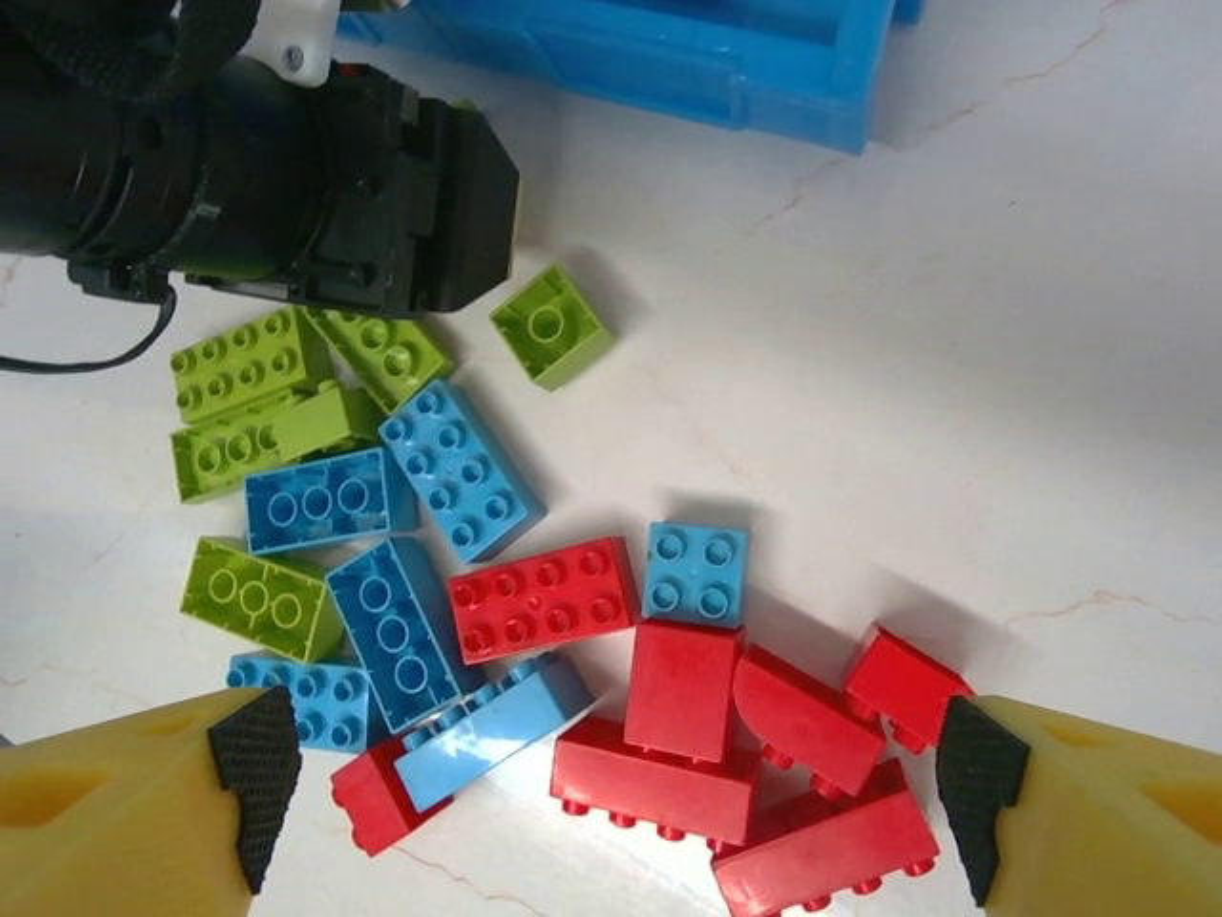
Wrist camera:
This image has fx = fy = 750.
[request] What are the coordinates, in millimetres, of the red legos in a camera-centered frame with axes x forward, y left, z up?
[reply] (227, -48, -87)
